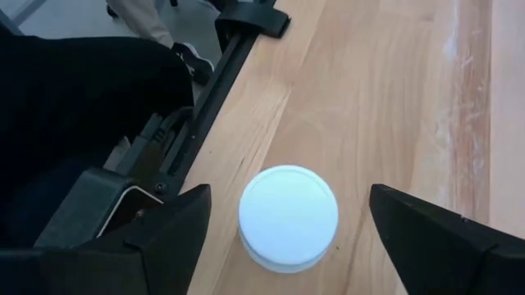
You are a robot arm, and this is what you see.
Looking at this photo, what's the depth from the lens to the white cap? Approximately 3.4 inches
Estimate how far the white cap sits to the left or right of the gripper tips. 0.1 inches left
